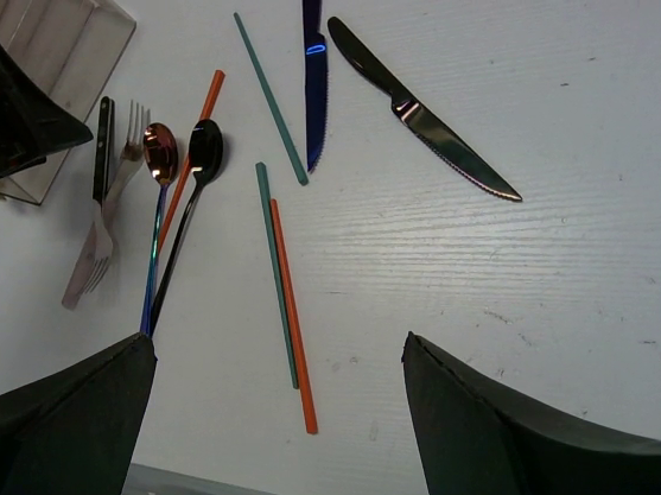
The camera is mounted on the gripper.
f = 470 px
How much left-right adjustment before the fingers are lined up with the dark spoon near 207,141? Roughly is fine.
7 centimeters to the left
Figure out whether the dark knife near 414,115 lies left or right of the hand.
right
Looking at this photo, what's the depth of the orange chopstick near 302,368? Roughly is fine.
35 centimeters
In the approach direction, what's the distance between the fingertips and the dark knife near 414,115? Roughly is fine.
23 centimeters
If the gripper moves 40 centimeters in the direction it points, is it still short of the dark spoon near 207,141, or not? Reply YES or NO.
NO
